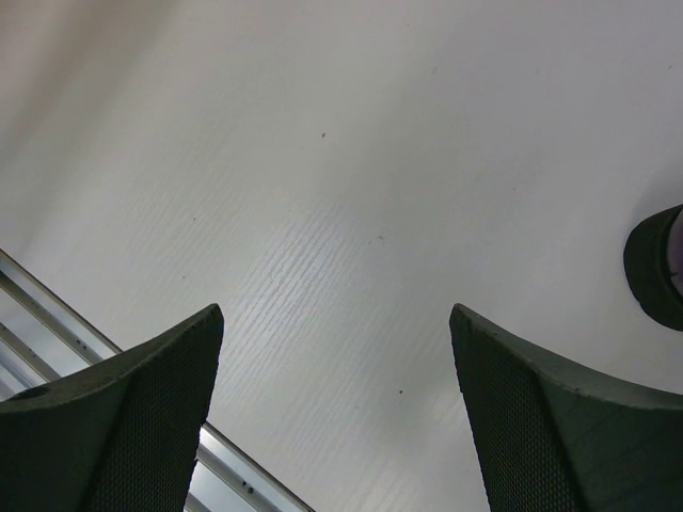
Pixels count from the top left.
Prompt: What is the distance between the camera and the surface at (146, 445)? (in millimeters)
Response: about 91 mm

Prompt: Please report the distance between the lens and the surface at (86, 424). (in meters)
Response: about 0.070 m

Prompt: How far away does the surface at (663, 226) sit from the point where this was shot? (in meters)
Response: about 0.219 m

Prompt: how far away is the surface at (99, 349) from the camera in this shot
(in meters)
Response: about 0.296 m

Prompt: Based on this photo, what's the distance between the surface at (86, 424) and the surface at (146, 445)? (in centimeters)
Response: about 2.5 cm

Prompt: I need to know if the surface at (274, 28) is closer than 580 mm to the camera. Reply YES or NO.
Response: YES

